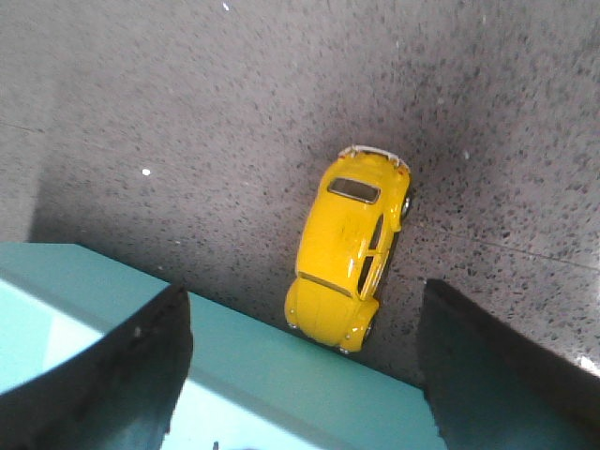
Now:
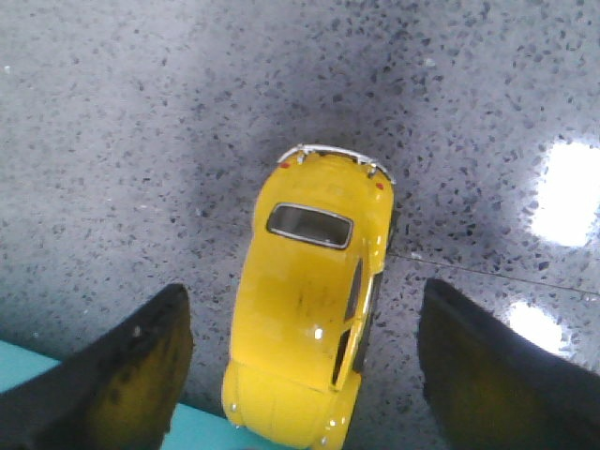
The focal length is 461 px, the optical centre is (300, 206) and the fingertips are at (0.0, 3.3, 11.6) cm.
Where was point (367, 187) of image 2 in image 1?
[392, 173]
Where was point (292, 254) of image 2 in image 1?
[340, 203]
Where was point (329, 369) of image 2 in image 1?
[356, 279]
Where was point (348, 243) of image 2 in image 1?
[375, 201]
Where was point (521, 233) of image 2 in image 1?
[493, 213]
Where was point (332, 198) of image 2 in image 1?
[369, 175]
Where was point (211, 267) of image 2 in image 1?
[286, 226]
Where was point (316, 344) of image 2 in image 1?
[348, 260]
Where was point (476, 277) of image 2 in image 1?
[462, 240]
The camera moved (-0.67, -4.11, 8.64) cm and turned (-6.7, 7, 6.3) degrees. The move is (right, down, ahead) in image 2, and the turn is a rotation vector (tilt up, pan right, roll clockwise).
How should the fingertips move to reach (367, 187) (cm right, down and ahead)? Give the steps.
In image 1: (392, 173)
Lens distortion: small
With the camera's turn undone = (392, 173) rotated by (6.7, -7, -6.3) degrees = (329, 112)
Shift in y = 112 - 187 = -75 px
Pixels from centre = 112 - 206 = -94 px
Depth = (focal length × move down - pixels from centre × move ahead) / shift = (461 × (-4.11) - (-94) × 8.64) / (-75) = (-1894.71 - (-812.16)) / (-75) = -1082.55 / (-75) = 14.4 cm
Right of the camera = (x - centre x) × depth / focal length = (367 - 300) × 14.4 / 461 = 2.1 cm
Down from the camera = (y - centre y) × depth / focal length = (187 - 206) × 14.4 / 461 = -0.6 cm
Offset = (right, down, depth) - fingertips = (2.1, -0.6, 14.4) - (0.0, 3.3, 11.6) = (2.1, -3.9, 2.8) cm
If I closed now, would that point be between the fingertips? no
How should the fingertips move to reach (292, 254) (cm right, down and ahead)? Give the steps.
In image 1: (340, 203)
Lens distortion: small
With the camera's turn undone = (340, 203) rotated by (6.7, -7, -6.3) degrees = (280, 148)
Shift in y = 148 - 254 = -106 px
Pixels from centre = 148 - 206 = -58 px
Depth = (focal length × move down - pixels from centre × move ahead) / shift = (461 × (-4.11) - (-58) × 8.64) / (-106) = (-1894.71 - (-501.12)) / (-106) = -1393.59 / (-106) = 13.1 cm
Right of the camera = (x - centre x) × depth / focal length = (292 - 300) × 13.1 / 461 = -0.2 cm
Down from the camera = (y - centre y) × depth / focal length = (254 - 206) × 13.1 / 461 = 1.4 cm
Offset = (right, down, depth) - fingertips = (-0.2, 1.4, 13.1) - (0.0, 3.3, 11.6) = (-0.2, -1.9, 1.5) cm
If I closed now, would that point be between the fingertips? no
